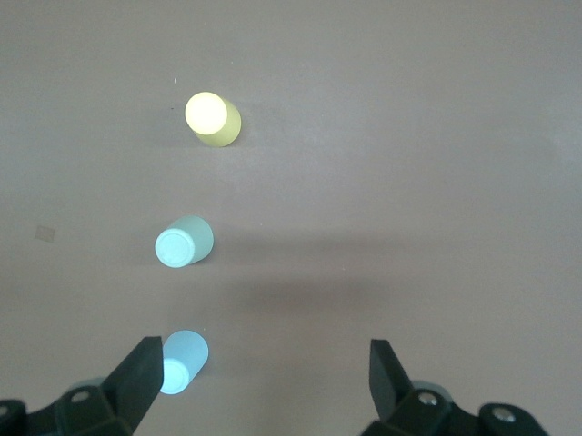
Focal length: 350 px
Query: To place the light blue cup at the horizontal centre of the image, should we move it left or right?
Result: right
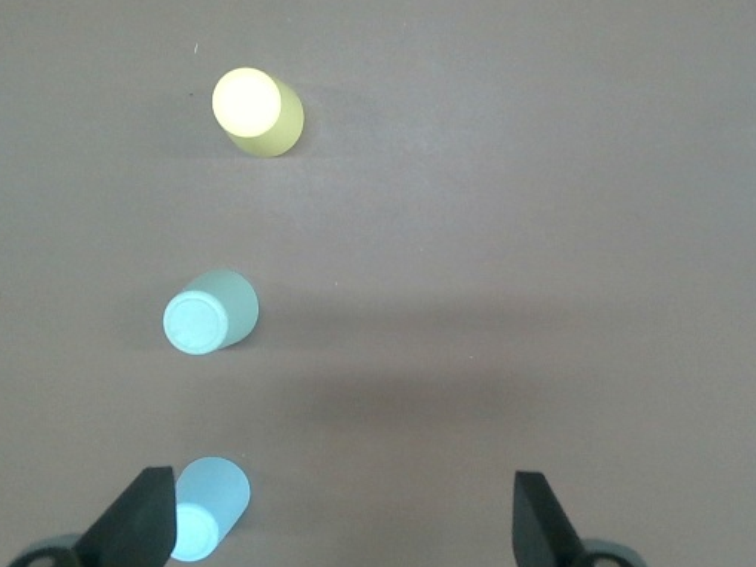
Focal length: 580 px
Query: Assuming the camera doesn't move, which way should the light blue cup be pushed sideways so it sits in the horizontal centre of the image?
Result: right
